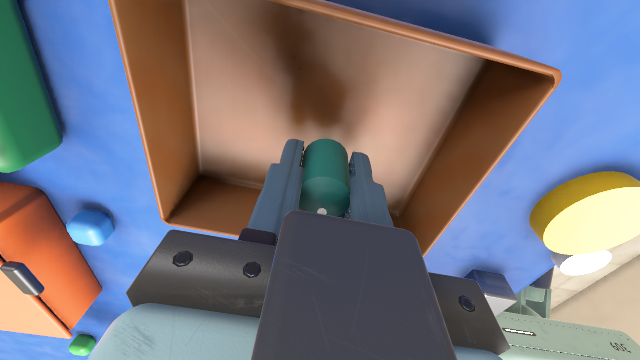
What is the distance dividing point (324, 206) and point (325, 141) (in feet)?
0.137

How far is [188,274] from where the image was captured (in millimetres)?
62

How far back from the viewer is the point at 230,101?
0.548 ft

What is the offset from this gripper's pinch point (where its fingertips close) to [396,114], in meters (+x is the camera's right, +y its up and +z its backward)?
(0.049, 0.034, -0.009)

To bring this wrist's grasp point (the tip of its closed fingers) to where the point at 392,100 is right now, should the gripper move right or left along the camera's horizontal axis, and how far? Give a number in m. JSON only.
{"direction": "right", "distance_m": 0.044}

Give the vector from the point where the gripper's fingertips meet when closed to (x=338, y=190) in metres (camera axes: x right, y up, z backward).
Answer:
(0.006, -0.015, 0.040)

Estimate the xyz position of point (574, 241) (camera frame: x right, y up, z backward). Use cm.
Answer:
(21.3, -5.1, -20.9)

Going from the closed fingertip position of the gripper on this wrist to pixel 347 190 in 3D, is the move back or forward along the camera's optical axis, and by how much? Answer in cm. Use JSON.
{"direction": "back", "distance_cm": 3.8}

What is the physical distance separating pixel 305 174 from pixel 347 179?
21 mm

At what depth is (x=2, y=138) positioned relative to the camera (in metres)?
0.147

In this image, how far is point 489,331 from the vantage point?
0.066 metres

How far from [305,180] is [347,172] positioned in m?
0.025

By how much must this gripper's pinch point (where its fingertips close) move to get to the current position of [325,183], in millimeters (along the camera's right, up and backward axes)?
(0, -11, 41)

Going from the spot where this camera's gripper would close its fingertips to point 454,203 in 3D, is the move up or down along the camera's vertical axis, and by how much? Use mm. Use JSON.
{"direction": "down", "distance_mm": 24}

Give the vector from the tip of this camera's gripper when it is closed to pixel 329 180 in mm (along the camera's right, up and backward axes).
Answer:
(2, -10, 41)

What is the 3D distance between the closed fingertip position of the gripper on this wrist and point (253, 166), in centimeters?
6.8

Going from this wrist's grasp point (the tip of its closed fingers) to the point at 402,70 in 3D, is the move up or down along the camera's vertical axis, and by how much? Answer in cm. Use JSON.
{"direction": "up", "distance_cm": 5.6}

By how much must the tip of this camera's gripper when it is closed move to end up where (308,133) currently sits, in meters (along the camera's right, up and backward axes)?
(-0.011, 0.023, -0.021)

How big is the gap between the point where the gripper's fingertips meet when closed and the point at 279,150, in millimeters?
46

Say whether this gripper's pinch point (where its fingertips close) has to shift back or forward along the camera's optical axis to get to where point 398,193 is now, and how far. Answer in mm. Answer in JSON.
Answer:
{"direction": "forward", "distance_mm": 50}
